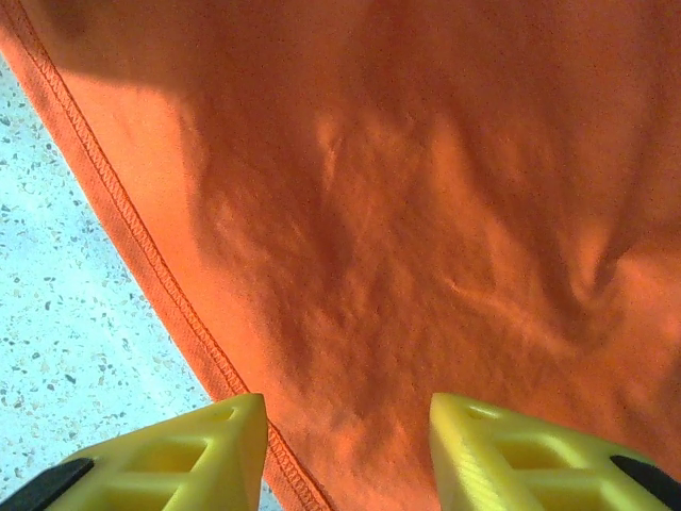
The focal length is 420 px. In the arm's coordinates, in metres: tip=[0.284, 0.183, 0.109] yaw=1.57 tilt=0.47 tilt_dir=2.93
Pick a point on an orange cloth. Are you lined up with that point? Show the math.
Orange cloth: pixel (372, 207)
Going straight down, the gripper lands at: (324, 336)
Gap right in the picture ≈ 0.023 m
Gap up in the picture ≈ 0.058 m
Picture right, in the arm's axes = (cos(yaw), sin(yaw)) = (cos(1.57), sin(1.57)) = (0.001, 1.000)
Picture up, in the arm's axes = (-sin(yaw), cos(yaw)) = (-1.000, 0.001)
Move = gap right × picture right + gap up × picture up = 0.023 × (0.001, 1.000) + 0.058 × (-1.000, 0.001) = (-0.058, 0.023) m
Target = tip + move = (0.284, 0.183) + (-0.058, 0.023) = (0.226, 0.206) m
Distance to move = √((-0.058)² + 0.023²) = 0.062 m
Lined up (within 0.02 m)? 0.062 ≥ 0.02, so no
